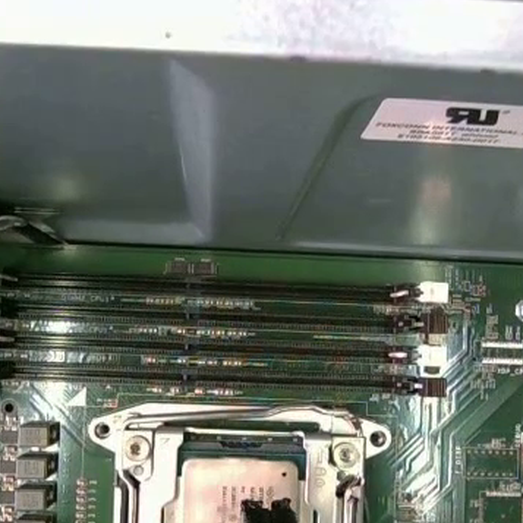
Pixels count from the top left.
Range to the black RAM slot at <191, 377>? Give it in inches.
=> Around 7.8 inches.
